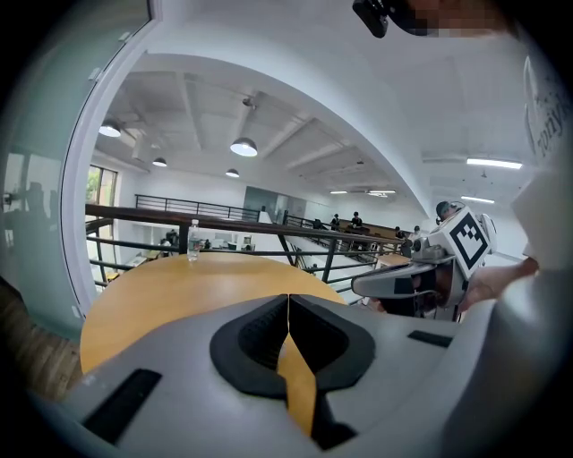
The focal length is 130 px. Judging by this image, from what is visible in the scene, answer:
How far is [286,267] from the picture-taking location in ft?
3.366

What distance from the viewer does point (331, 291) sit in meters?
0.754

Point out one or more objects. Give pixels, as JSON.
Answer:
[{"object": "railing", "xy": [221, 223]}]

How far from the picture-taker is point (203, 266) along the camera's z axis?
2.296 ft

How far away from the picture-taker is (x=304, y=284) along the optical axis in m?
0.778
